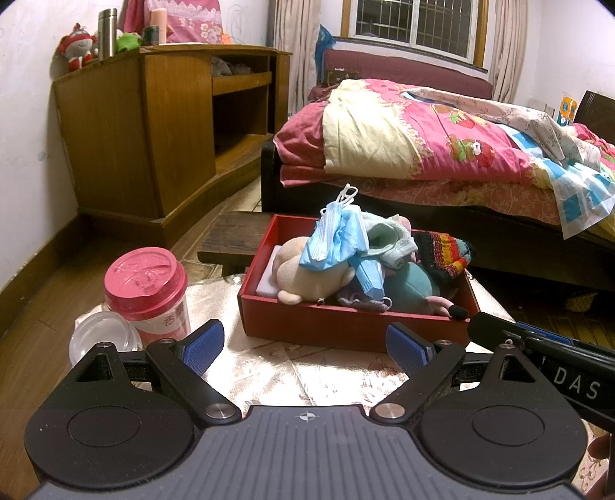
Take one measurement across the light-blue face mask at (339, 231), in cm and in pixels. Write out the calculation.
True size ≈ 6.1 cm
Edges: (318, 221), (368, 245)
Size in the image = √((368 - 318)² + (245 - 221)²) = 55 px
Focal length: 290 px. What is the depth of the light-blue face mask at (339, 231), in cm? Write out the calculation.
Depth = focal length × true size / size in the image = 290 × 6.1 / 55 = 32.2 cm
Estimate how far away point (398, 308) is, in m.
0.33
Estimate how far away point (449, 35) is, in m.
2.07
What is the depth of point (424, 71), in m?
2.13
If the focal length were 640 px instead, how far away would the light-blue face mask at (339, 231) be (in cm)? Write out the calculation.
Depth = focal length × true size / size in the image = 640 × 6.1 / 55 = 71.0 cm
